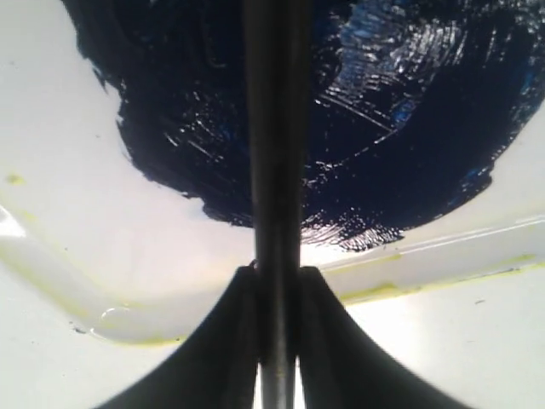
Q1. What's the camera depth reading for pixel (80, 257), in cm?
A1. 16.9 centimeters

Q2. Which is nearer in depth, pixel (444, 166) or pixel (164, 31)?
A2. pixel (164, 31)

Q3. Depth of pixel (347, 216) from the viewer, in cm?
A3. 15.5 centimeters

